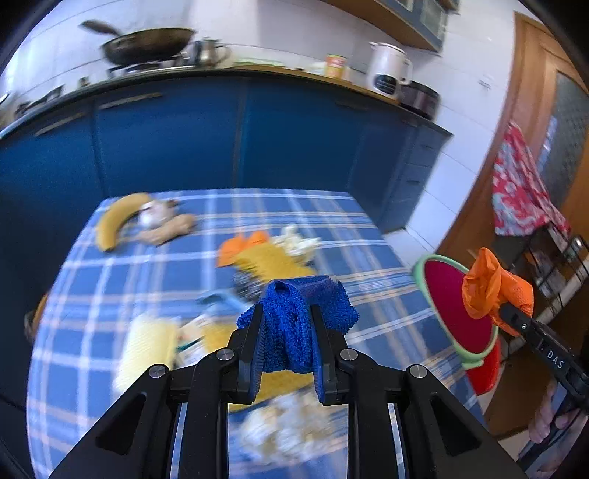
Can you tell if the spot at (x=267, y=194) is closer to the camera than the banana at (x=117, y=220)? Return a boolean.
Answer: False
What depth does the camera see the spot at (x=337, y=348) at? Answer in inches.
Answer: 3.2 inches.
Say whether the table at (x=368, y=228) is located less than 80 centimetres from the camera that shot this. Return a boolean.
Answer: True
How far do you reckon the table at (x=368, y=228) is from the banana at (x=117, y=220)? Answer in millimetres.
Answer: 439 millimetres.
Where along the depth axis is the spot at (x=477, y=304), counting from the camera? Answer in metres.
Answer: 0.161 metres.
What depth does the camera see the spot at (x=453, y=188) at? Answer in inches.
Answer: 43.2 inches.
